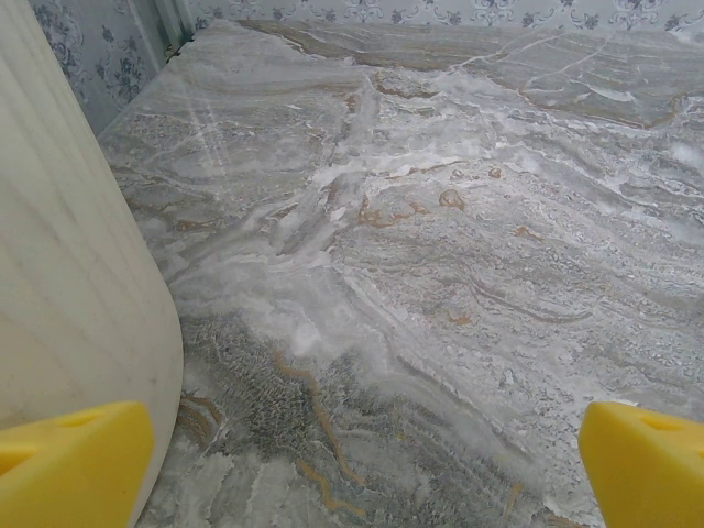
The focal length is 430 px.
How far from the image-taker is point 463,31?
0.36 meters

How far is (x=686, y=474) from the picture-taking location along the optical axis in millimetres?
64

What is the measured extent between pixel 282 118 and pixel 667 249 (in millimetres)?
235

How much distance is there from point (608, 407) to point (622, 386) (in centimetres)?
9.3

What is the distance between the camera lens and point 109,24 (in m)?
0.38

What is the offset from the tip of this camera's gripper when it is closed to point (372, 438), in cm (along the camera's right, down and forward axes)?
(0.4, 2.7, 6.2)

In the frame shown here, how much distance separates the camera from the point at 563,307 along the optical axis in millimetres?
184

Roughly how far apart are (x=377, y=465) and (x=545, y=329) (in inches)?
3.46

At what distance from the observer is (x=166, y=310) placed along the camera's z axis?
6.51 inches

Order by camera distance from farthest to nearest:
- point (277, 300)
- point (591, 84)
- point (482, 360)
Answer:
point (591, 84), point (277, 300), point (482, 360)

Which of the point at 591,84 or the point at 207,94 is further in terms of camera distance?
the point at 207,94

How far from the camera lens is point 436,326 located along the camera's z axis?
0.18 m

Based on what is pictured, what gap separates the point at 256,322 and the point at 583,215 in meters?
0.17

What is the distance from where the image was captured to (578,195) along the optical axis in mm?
228

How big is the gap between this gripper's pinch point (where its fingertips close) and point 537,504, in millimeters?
84

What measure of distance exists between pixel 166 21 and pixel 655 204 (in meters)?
0.44

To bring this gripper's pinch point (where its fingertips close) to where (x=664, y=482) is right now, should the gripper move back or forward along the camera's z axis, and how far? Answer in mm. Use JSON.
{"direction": "back", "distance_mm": 25}

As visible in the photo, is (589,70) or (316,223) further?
(589,70)

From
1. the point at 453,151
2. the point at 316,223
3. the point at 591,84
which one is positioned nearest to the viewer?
the point at 316,223

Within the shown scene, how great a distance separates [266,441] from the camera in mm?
156

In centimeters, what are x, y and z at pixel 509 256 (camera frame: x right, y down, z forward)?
(7.2, -0.4, 20.4)

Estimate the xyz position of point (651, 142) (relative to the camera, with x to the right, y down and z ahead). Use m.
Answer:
(0.174, -0.072, 0.252)

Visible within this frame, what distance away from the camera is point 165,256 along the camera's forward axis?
21.7 centimetres

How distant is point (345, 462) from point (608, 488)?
0.291ft

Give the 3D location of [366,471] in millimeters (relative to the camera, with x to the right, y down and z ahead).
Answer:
(3, 71, 148)

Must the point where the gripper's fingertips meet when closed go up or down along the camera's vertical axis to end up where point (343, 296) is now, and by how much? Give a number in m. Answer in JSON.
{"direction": "up", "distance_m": 0.021}

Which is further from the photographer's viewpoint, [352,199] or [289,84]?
[289,84]
